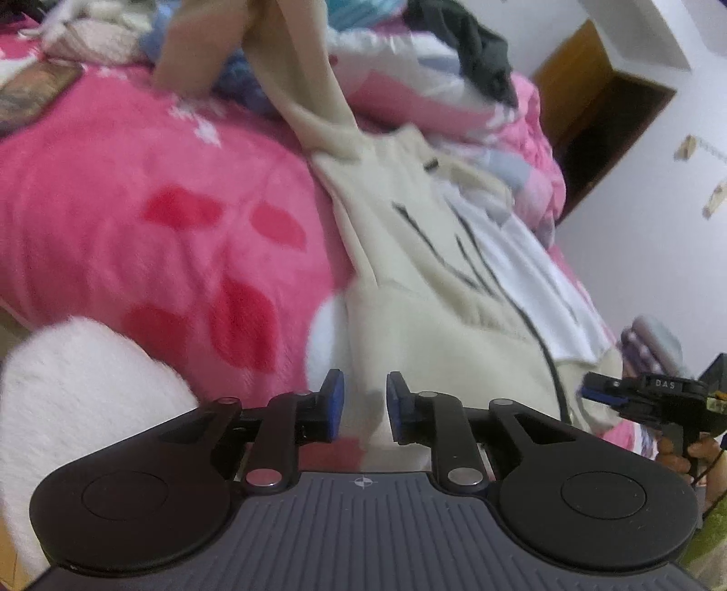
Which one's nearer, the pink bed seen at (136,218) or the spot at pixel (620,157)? The pink bed seen at (136,218) is closer to the camera.
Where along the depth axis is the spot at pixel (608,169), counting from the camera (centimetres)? Somewhere near 181.4 centimetres.
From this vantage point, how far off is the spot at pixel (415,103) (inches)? Looks like 22.0 inches.
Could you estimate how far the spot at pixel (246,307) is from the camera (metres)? 0.173 metres.
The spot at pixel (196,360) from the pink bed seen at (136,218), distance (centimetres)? My estimate is 8.6 centimetres.
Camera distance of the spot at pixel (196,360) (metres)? Somewhere near 0.168 metres.
